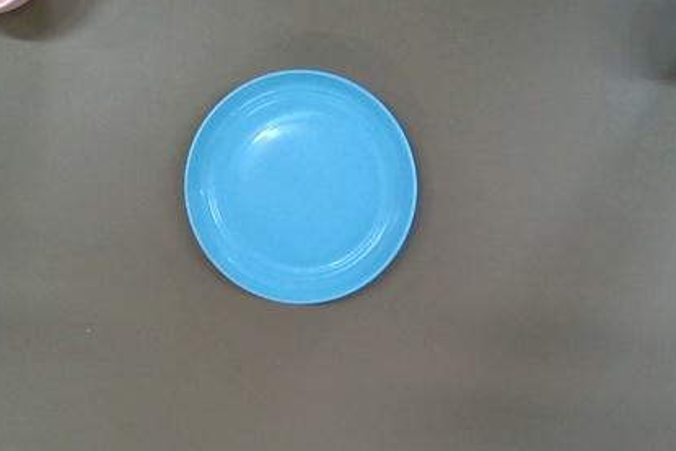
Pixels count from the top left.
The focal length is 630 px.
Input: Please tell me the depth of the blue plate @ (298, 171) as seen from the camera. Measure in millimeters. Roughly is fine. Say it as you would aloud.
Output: five hundred fifty-five millimetres
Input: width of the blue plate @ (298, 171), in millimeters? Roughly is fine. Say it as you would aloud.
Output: two hundred millimetres
